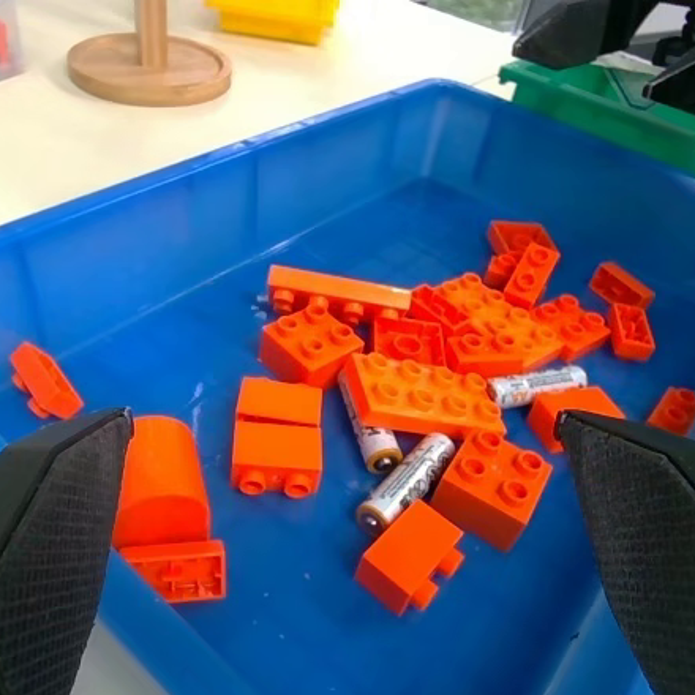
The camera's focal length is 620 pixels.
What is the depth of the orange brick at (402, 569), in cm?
20.1
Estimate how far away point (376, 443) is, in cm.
22.8
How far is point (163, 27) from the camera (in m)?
0.457
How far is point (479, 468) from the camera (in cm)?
21.4
